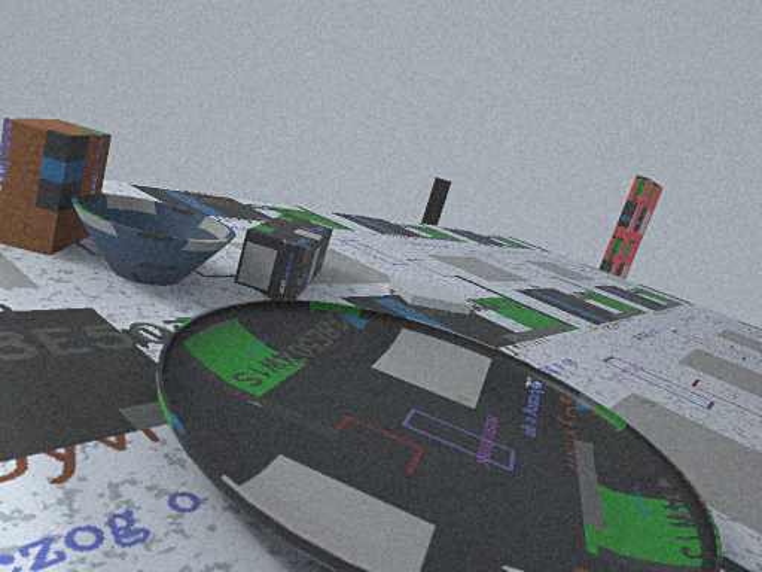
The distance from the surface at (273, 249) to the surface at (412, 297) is 13.4 centimeters.
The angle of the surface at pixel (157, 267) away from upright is 37°.
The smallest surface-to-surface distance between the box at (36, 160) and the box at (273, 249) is 9.9 centimeters.
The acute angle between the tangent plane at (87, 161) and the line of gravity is 0°.
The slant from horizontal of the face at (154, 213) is 56°.
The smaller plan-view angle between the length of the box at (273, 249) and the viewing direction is 0°.
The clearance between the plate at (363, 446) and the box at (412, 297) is 10.1 centimeters.
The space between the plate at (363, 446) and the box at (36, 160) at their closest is 12.0 centimeters.
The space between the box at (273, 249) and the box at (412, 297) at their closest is 6.1 centimeters.
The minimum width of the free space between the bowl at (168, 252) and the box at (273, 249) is 1.0 centimeters.
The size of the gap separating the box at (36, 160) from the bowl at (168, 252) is 0.5 centimeters.
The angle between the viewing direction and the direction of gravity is 77°.
